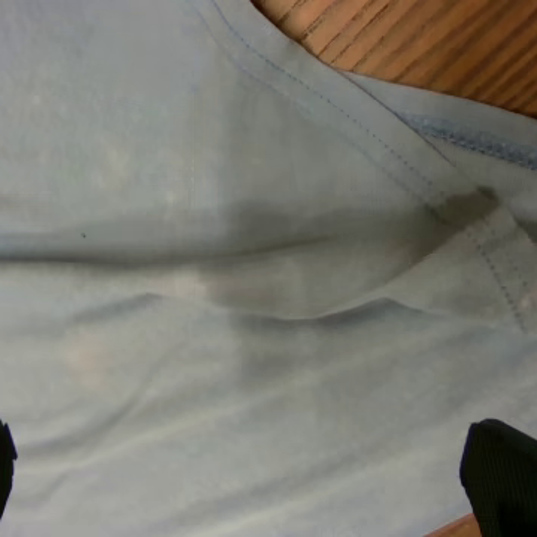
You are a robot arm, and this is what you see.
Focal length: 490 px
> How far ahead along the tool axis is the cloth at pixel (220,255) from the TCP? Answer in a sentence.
The approach depth from the fingertips to the cloth at pixel (220,255) is about 10.6 cm.
